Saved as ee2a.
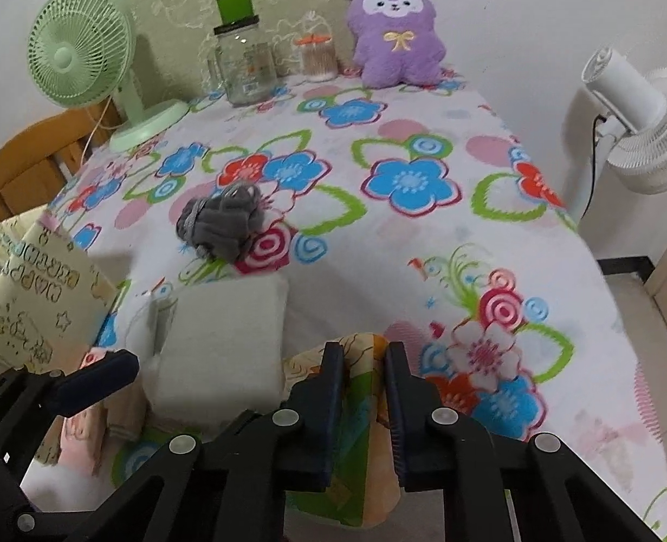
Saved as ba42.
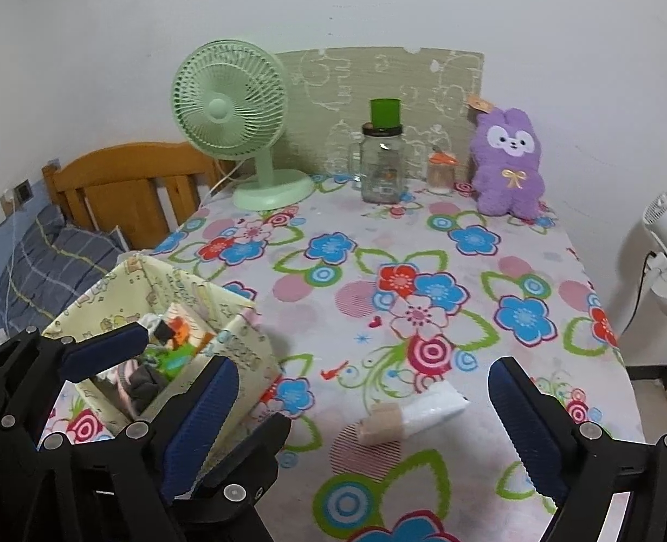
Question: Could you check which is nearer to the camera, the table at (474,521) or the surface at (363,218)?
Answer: the table at (474,521)

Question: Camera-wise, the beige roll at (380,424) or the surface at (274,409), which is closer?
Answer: the beige roll at (380,424)

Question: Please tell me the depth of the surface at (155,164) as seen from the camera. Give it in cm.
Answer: 80.3 centimeters

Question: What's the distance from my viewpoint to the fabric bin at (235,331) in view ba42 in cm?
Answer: 24.9 centimeters

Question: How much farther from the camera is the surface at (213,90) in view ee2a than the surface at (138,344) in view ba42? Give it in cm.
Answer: 42.3 centimeters

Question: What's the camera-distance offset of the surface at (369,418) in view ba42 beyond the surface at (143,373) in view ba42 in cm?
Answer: 3.7 centimeters

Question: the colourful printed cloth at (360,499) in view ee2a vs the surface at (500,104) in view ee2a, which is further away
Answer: the surface at (500,104) in view ee2a

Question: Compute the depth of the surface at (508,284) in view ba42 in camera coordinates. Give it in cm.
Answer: 39.7 centimeters

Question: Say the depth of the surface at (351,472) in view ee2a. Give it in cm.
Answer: 9.7 centimeters

